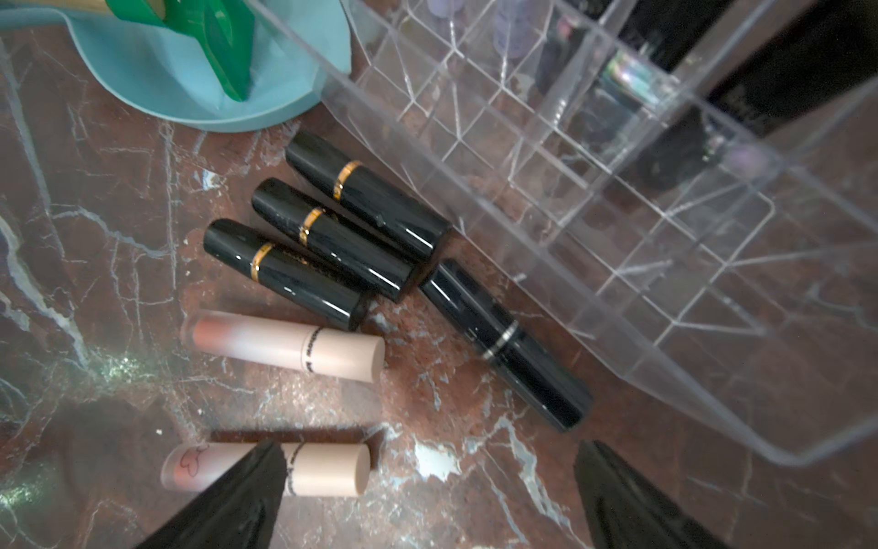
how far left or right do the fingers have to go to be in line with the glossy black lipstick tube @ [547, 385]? right by 43 mm
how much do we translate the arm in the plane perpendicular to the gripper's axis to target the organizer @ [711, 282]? right by 113 mm, up by 30 mm
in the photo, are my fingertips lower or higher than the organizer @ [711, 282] lower
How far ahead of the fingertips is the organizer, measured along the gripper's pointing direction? about 49 mm
